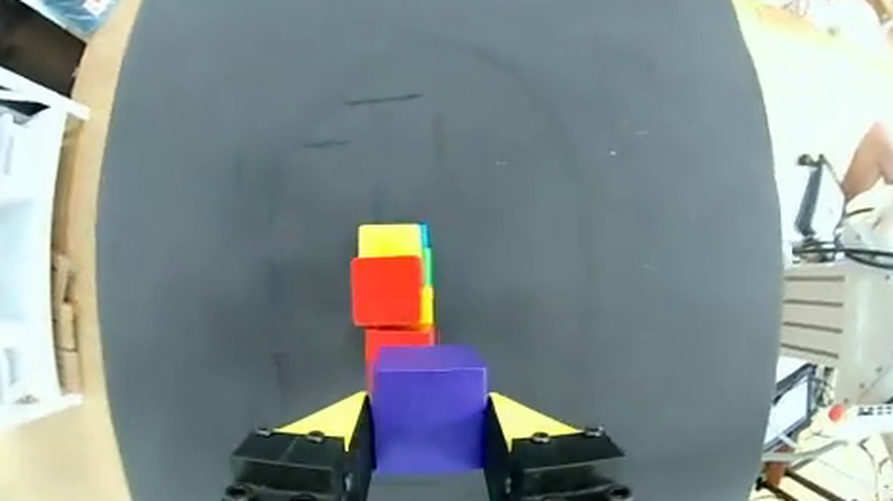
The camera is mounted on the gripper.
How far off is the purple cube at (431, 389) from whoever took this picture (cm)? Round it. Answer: 10
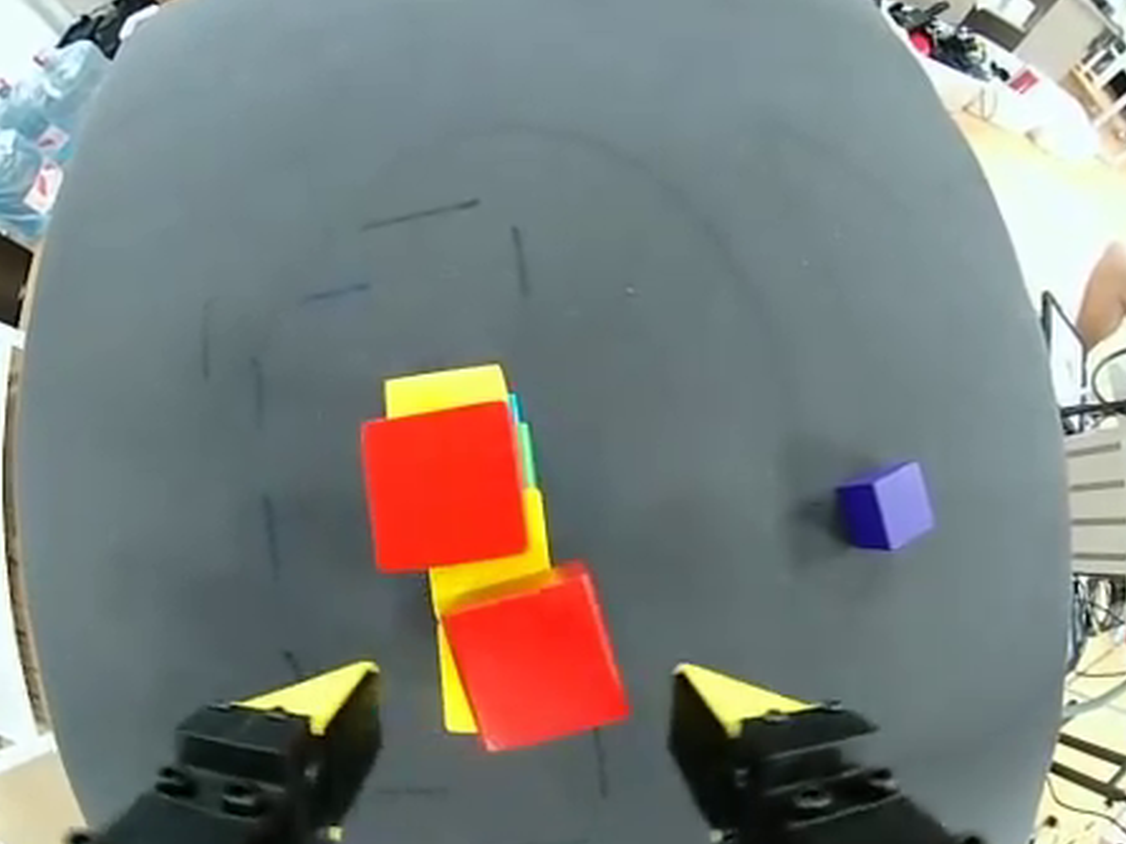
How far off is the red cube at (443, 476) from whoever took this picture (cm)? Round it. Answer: 10
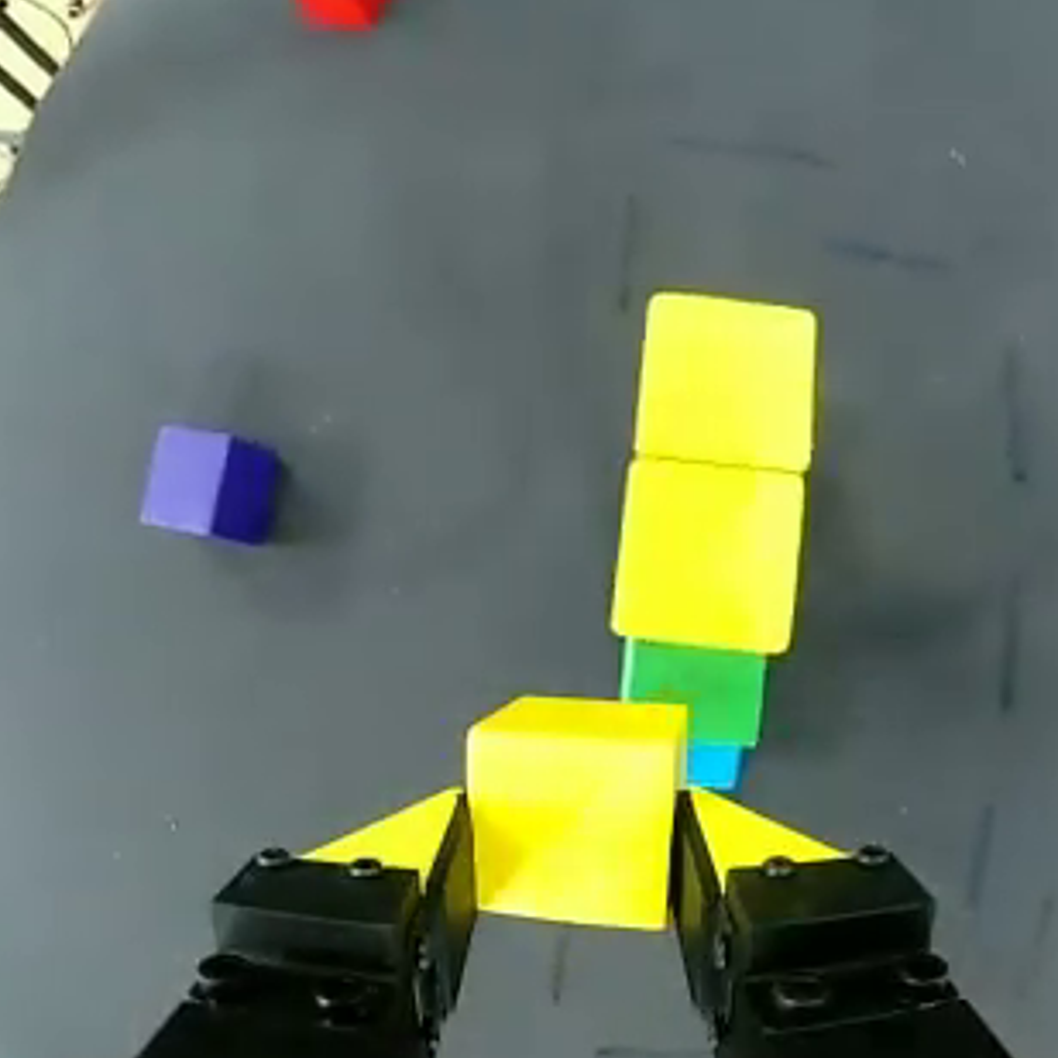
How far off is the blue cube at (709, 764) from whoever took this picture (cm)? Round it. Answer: 17
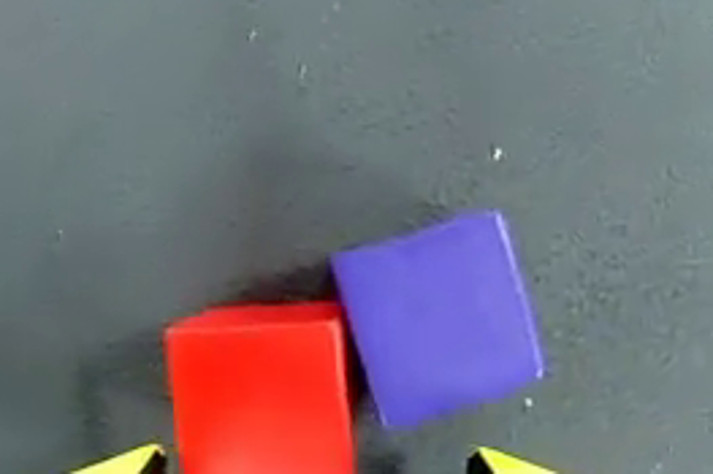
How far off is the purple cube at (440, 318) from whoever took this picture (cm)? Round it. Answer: 9
